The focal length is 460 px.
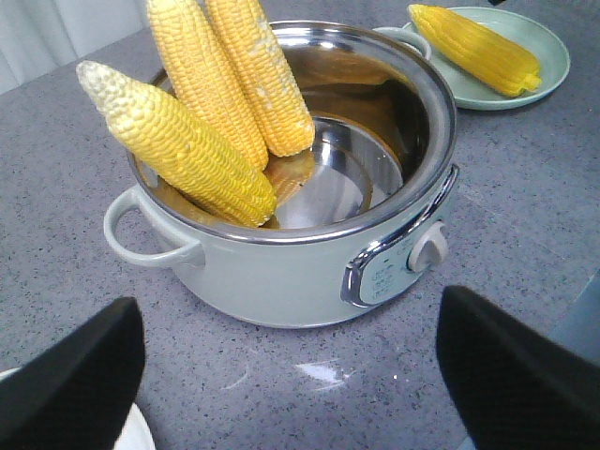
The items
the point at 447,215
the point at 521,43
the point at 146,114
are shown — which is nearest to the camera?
the point at 146,114

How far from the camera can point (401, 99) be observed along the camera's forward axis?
37.8cm

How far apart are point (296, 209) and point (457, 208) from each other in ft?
0.51

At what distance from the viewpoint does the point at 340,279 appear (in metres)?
0.30

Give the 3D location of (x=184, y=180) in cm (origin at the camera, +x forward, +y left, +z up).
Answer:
(29.7, 6.8, 1.6)

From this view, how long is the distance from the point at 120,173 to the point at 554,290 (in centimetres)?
42.8

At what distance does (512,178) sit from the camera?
0.46 meters

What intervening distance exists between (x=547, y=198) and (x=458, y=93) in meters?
0.16

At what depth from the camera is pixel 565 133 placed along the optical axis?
19.54 inches

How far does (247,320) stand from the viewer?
34.4 centimetres

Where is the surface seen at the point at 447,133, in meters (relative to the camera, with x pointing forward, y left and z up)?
(0.318, -0.107, 0.050)

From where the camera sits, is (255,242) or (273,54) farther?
(273,54)

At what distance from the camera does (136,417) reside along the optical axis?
316 mm

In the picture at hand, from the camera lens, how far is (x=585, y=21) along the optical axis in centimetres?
62.9

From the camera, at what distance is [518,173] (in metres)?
0.47

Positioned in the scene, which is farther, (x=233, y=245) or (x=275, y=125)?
(x=275, y=125)

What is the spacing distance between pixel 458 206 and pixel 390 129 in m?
0.10
